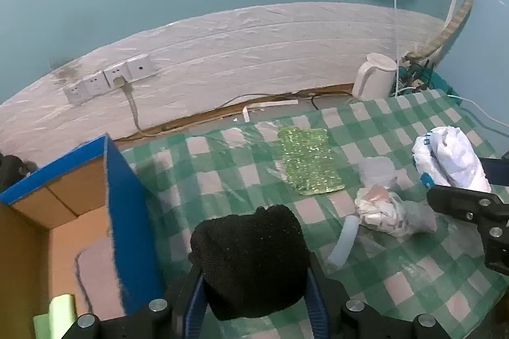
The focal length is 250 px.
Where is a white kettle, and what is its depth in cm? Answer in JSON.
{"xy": [374, 79], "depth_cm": 74.4}
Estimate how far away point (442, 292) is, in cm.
22.6
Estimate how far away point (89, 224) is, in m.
0.310
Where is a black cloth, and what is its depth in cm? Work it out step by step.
Location: (252, 261)
Opposite edges: (203, 275), (308, 250)
Apparent size = sqrt((308 - 203)^2 + (275 - 250)^2) = 108 px
Physical size: about 4.6 cm
Depth = focal length * physical size / apparent size = 250 * 4.6 / 108 = 10.6 cm
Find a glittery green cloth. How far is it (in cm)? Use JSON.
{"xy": [309, 164], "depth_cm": 33.1}
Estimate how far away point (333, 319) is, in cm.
7.0
